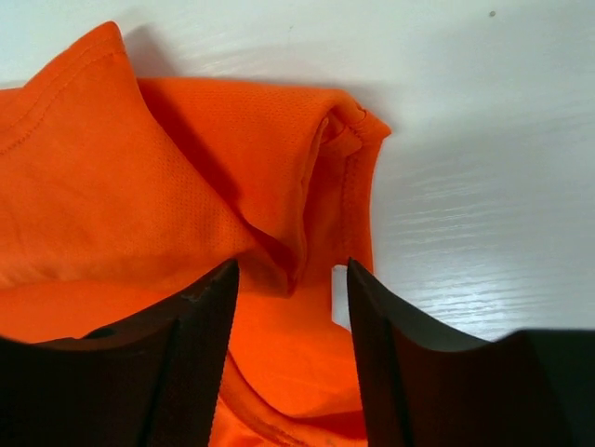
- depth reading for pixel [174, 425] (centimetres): 8.2
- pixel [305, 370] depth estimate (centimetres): 18.0
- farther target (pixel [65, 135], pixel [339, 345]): pixel [339, 345]
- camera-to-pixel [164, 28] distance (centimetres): 15.5
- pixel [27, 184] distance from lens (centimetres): 15.3
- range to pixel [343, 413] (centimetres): 18.3
